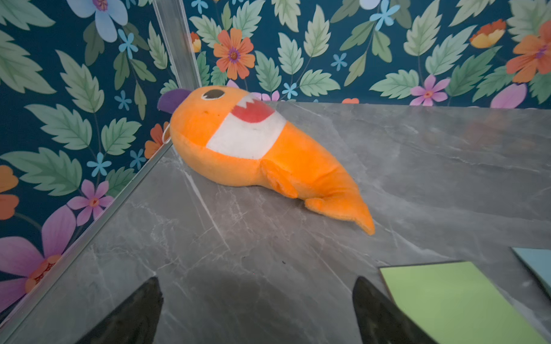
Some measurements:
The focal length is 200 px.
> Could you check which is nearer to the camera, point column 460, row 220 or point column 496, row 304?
point column 496, row 304
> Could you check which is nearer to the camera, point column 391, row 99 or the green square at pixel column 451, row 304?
green square at pixel column 451, row 304
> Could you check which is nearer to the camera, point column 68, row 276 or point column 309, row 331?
point column 309, row 331
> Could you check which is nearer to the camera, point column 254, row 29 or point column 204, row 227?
point column 204, row 227
